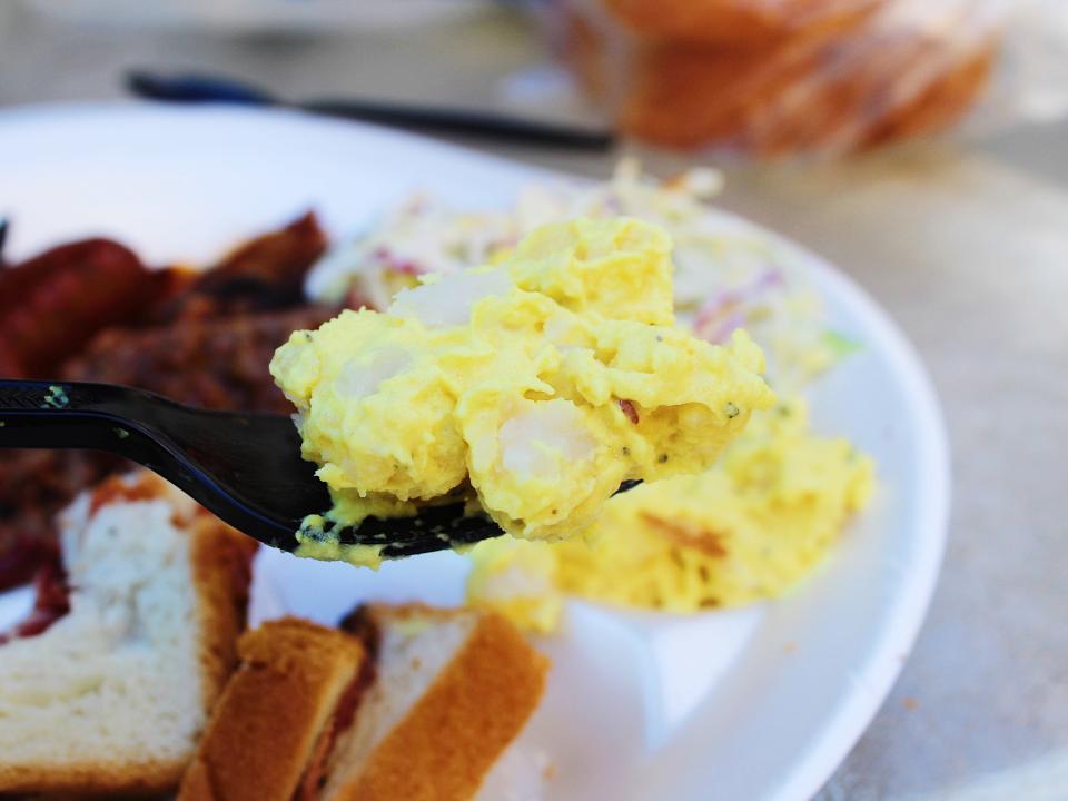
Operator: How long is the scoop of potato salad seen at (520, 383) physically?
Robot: around 6.7 cm
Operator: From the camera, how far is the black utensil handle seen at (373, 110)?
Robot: Somewhere near 37.9 cm.
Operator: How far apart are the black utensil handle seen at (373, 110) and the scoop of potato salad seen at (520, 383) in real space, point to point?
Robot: roughly 20.9 cm
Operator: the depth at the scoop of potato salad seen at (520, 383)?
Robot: It's 19.1 cm away.
